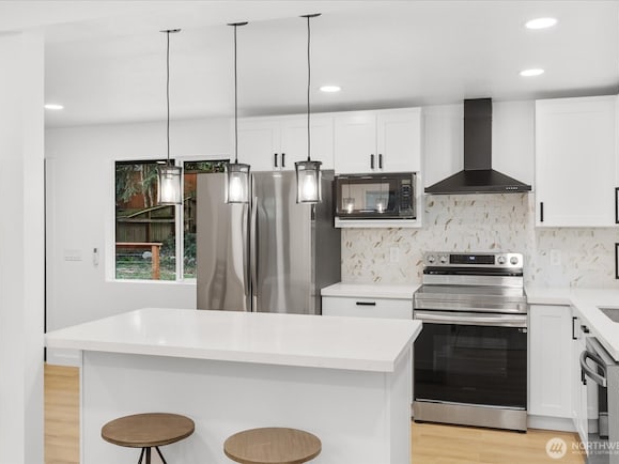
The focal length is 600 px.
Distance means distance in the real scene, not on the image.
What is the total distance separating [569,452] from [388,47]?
2732 mm

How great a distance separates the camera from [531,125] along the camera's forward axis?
463 centimetres

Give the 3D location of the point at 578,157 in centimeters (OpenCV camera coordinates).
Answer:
(190, -53, 424)

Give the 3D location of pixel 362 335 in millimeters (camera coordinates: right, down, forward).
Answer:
(235, 454, 2627)

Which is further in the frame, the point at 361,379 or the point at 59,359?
the point at 59,359

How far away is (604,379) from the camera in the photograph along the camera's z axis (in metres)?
2.54

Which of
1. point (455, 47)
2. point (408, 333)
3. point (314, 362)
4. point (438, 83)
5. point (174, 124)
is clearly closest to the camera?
point (314, 362)

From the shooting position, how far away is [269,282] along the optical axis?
4.44 meters

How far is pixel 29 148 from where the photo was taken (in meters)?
2.71

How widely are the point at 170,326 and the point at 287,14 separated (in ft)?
4.99

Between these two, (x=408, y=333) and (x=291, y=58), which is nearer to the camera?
(x=408, y=333)

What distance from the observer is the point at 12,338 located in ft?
8.86

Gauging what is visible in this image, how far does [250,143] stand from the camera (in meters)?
4.89

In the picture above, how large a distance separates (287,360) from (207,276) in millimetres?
2424

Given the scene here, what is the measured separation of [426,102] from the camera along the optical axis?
4.70m

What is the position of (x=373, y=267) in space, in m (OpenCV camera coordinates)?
(0.54, 0.30, 5.06)

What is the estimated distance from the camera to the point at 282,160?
4807 millimetres

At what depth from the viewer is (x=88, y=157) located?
5.87 meters

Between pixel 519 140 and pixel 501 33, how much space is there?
5.70ft

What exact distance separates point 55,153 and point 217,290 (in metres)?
2.64

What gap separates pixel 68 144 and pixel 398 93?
3416 mm

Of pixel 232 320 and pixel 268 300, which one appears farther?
pixel 268 300

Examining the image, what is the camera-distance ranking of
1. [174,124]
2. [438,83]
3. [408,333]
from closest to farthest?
1. [408,333]
2. [438,83]
3. [174,124]
